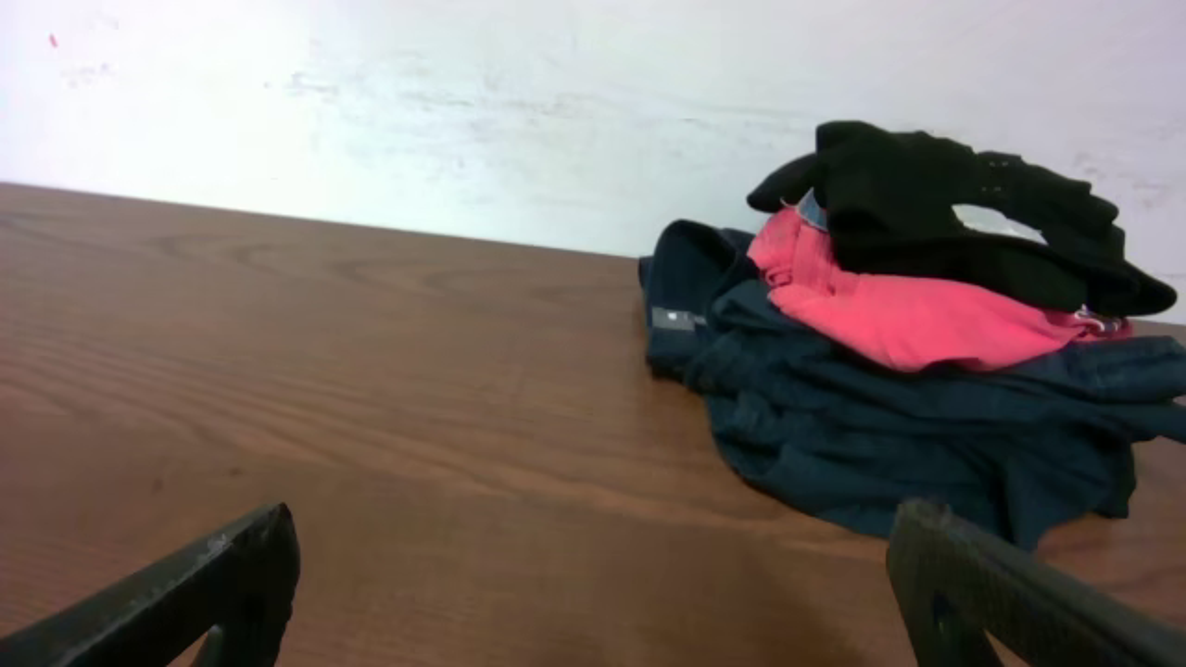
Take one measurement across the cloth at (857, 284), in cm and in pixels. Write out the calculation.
Real span: about 18.3 cm
Endpoints: (752, 241), (1035, 356)
Span in pixels = sqrt((1035 - 752)^2 + (356 - 241)^2) = 305 px
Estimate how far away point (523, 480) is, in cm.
34.1
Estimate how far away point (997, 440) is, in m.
0.32
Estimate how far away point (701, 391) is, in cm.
42.1
